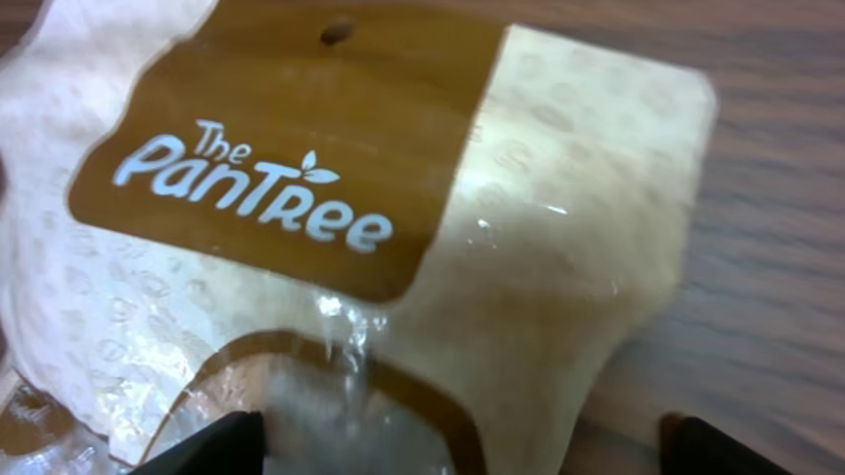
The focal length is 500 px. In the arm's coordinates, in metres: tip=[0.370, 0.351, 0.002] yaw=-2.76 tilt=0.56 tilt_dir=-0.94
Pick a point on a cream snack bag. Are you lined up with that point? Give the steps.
Cream snack bag: at (347, 204)
Where the gripper would land: (469, 440)
Error right in the picture ≈ -0.026 m
Error up in the picture ≈ 0.046 m
Picture right, in the arm's axes = (cos(yaw), sin(yaw)) = (cos(-2.76), sin(-2.76)) = (-0.928, -0.372)
Picture up, in the arm's axes = (-sin(yaw), cos(yaw)) = (0.372, -0.928)
Move = error right × picture right + error up × picture up = -0.026 × (-0.928, -0.372) + 0.046 × (0.372, -0.928) = (0.041, -0.033) m
Goal = tip + move = (0.370, 0.351) + (0.041, -0.033) = (0.411, 0.318) m
Length of the move = √(0.041² + (-0.033)²) = 0.053 m
Lined up (within 0.02 m)? 0.053 ≥ 0.02, so no
